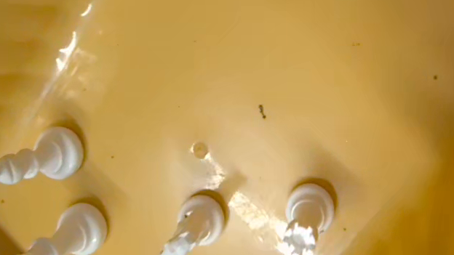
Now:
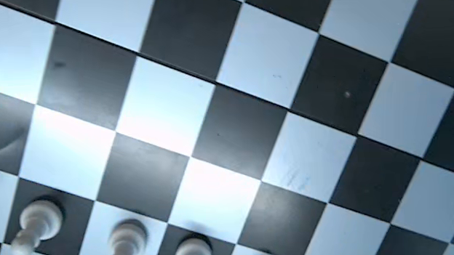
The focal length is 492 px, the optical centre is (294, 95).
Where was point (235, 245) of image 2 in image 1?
out of view
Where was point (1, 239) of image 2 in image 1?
out of view
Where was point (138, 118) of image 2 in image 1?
out of view
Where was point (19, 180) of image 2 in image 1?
out of view
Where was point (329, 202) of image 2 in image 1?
out of view
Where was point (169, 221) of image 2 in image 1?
out of view
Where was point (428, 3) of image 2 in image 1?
out of view
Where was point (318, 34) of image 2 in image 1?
out of view
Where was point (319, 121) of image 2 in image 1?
out of view
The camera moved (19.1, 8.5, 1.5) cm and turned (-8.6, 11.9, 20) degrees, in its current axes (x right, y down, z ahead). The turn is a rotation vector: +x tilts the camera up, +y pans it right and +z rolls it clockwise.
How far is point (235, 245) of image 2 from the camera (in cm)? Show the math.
Match in image 1: out of view, so can't triangulate
Depth ≈ 22.2 cm
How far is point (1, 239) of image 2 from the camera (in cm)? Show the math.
Match in image 1: out of view, so can't triangulate
Depth ≈ 21.1 cm
